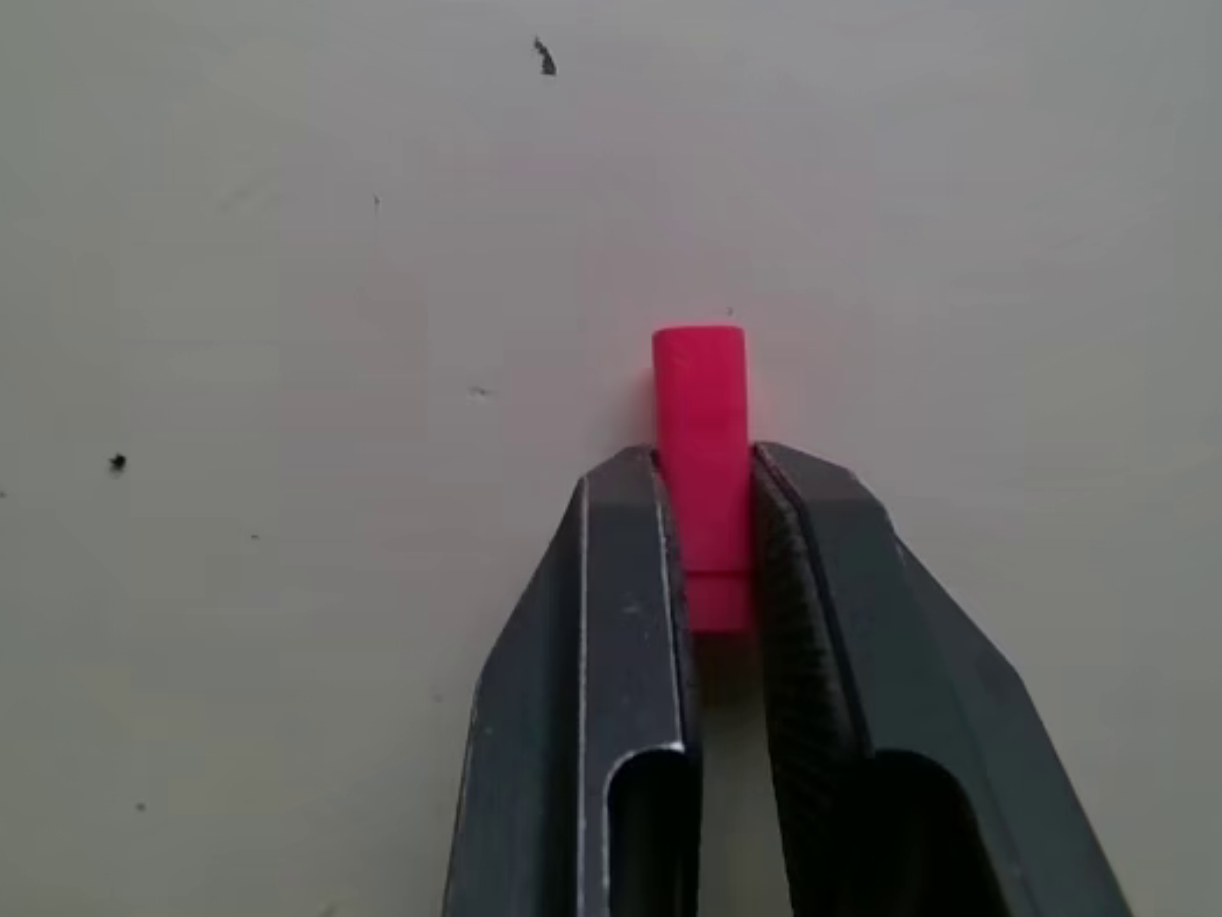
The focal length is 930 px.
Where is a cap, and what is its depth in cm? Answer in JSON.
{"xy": [701, 443], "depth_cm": 9.7}
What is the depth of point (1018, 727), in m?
0.064
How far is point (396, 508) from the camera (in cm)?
11.6
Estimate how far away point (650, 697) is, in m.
0.064
